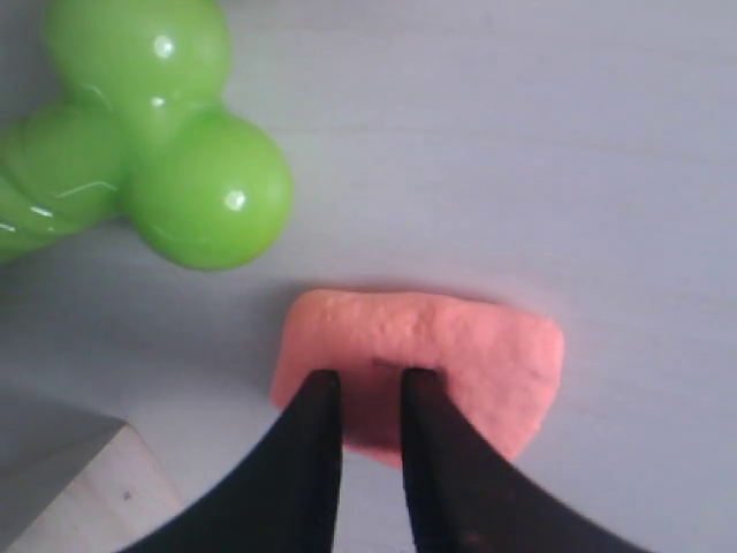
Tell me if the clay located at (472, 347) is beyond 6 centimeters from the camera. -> Yes.
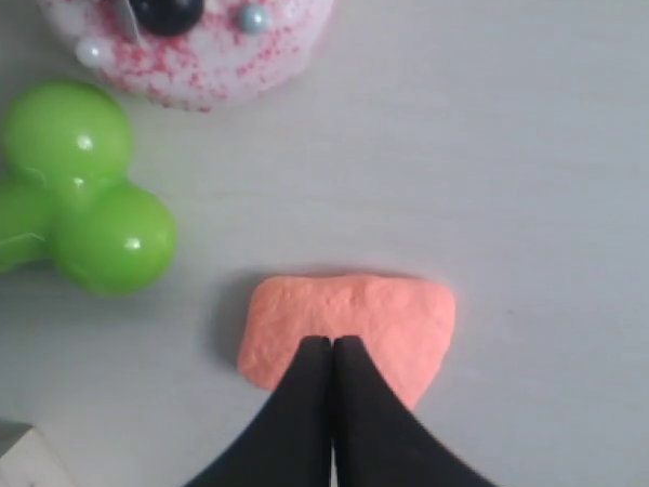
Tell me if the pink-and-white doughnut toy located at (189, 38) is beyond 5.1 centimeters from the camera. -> Yes.
